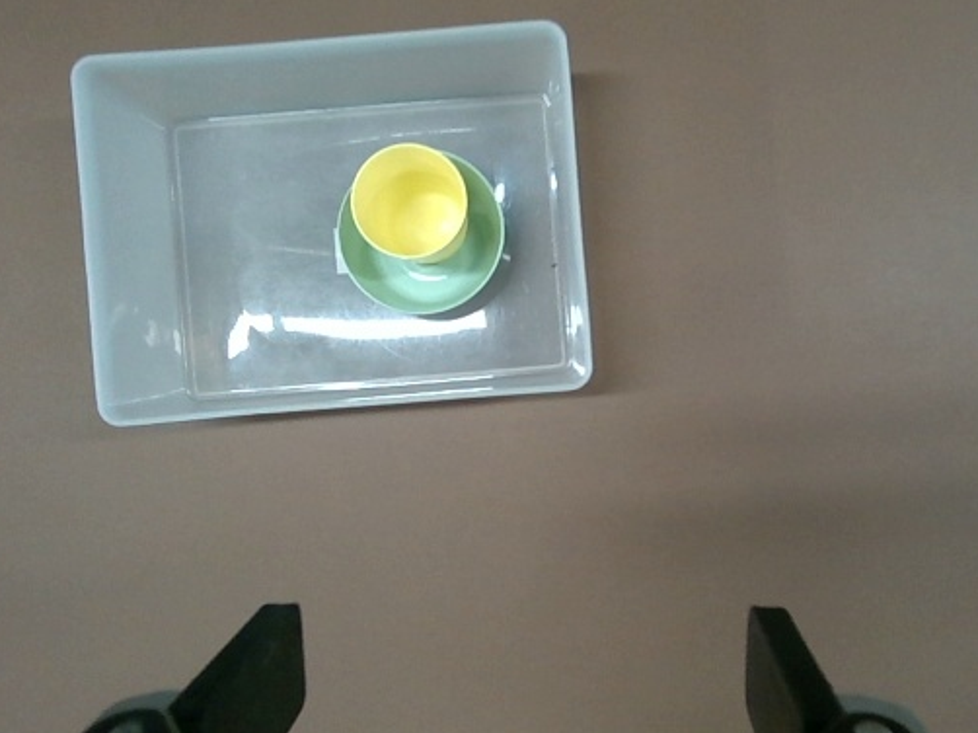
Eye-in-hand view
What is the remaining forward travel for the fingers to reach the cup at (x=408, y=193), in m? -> 0.343m
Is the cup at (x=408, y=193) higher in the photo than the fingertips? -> yes
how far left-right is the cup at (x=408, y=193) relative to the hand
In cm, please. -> 9.8cm to the left
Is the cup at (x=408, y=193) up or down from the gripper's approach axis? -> up
